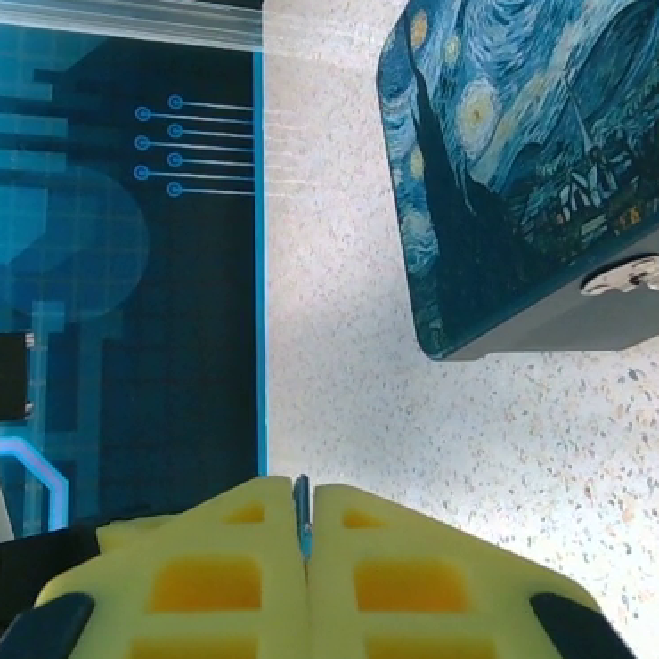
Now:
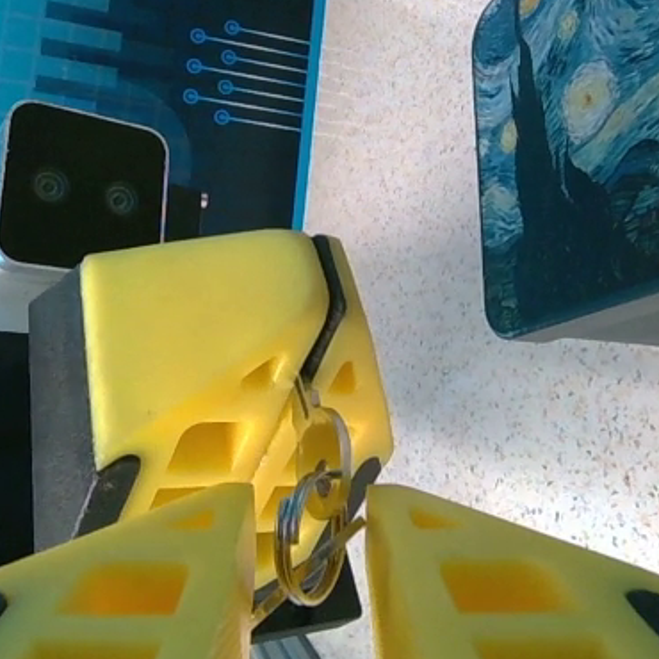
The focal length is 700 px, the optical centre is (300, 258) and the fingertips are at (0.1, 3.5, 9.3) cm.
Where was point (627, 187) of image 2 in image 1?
[519, 192]
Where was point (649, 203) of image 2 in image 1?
[539, 204]
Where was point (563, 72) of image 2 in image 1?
[453, 93]
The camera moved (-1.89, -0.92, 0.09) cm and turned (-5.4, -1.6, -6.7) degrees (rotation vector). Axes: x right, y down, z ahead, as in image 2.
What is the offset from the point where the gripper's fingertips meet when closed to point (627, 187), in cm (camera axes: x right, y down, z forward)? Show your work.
In image 1: (519, 192)
Lens distortion: small
Corrected for the turn = (519, 192) rotated by (5.4, 1.6, 6.7) degrees = (554, 152)
Shift in x = 554 - 627 = -73 px
Pixels from centre = 554 - 300 = 254 px
Depth = (focal length · move right - pixels from centre · move ahead) / shift = (700 · (-1.89) - 254 · 0.09) / (-73) = (-1323 - 22.86) / (-73) = -1345.86 / (-73) = 18.4 cm
Right of the camera = (x - centre x) · depth / focal length = (627 - 300) · 18.4 / 700 = 8.6 cm
Down from the camera = (y - centre y) · depth / focal length = (187 - 258) · 18.4 / 700 = -1.9 cm
From the fingertips = (right, down, depth) - fingertips = (8.6, -1.9, 18.4) - (0.1, 3.5, 9.3) = (8.5, -5.4, 9.1) cm
Between the fingers? no
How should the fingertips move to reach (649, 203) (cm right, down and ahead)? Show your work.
In image 1: (539, 204)
Lens distortion: small
Corrected for the turn = (539, 204) rotated by (5.4, 1.6, 6.7) degrees = (572, 166)
Shift in x = 572 - 649 = -77 px
Pixels from centre = 572 - 300 = 272 px
Depth = (focal length · move right - pixels from centre · move ahead) / shift = (700 · (-1.89) - 272 · 0.09) / (-77) = (-1323 - 24.48) / (-77) = -1347.48 / (-77) = 17.5 cm
Right of the camera = (x - centre x) · depth / focal length = (649 - 300) · 17.5 / 700 = 8.7 cm
Down from the camera = (y - centre y) · depth / focal length = (203 - 258) · 17.5 / 700 = -1.4 cm
From the fingertips = (right, down, depth) - fingertips = (8.7, -1.4, 17.5) - (0.1, 3.5, 9.3) = (8.6, -4.9, 8.2) cm
Between the fingers? no
